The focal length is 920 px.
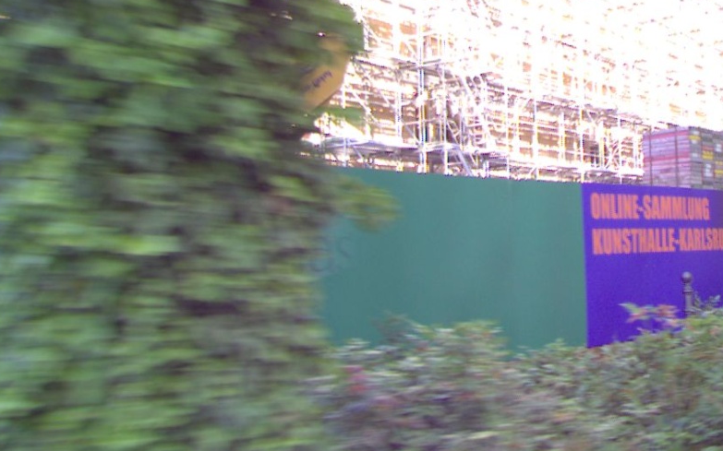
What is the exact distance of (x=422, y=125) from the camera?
2655 cm

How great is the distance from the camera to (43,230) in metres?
2.02

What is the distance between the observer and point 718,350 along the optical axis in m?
7.00

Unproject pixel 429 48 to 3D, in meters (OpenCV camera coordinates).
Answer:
(1.99, -4.85, 26.07)

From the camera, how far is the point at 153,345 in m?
5.41

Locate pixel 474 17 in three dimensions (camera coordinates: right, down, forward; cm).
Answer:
(280, -496, 2247)

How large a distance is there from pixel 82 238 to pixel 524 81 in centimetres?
2403

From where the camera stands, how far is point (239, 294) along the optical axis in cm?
578

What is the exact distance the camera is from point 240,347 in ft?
18.9

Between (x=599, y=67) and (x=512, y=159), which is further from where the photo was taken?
(x=599, y=67)

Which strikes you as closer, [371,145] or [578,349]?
[578,349]

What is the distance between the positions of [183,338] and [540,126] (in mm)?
26145

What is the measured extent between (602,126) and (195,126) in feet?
94.2

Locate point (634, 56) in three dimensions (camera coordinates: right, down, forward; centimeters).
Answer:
(968, -579, 3134)

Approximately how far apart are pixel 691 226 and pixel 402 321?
4.05 m

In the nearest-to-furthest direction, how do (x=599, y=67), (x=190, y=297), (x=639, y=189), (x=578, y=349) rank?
(x=190, y=297) < (x=578, y=349) < (x=639, y=189) < (x=599, y=67)

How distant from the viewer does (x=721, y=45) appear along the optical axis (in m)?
38.5

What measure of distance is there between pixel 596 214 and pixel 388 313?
2628mm

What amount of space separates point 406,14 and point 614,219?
1482 centimetres

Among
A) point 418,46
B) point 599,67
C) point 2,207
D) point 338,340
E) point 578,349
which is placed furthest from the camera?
point 599,67

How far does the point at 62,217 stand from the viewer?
2.08 metres

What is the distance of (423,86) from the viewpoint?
21.9 meters

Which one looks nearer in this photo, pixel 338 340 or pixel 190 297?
pixel 190 297
